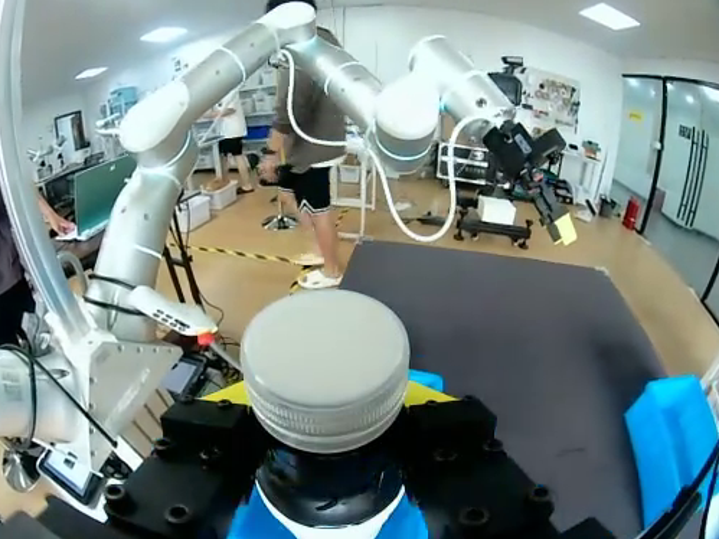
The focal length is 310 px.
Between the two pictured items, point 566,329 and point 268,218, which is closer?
point 566,329

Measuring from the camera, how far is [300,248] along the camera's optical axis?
2195mm

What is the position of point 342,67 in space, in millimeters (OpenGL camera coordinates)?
(-28, 391, -494)

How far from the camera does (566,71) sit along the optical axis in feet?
9.651

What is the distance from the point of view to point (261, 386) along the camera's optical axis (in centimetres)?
6.5

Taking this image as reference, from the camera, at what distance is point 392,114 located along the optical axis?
1.319 feet

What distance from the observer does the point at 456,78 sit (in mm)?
374

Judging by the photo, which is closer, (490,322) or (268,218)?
(490,322)

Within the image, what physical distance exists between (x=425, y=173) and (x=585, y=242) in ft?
7.286

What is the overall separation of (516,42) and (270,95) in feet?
11.710

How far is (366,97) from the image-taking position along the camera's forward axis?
0.481m

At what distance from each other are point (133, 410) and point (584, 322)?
0.813 m

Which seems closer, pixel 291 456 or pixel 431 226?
pixel 291 456

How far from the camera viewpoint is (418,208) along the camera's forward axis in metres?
3.003

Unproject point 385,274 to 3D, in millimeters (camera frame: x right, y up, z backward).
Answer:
(51, -10, -602)

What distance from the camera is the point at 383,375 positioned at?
0.068 metres

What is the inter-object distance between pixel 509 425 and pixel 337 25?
4.703 m
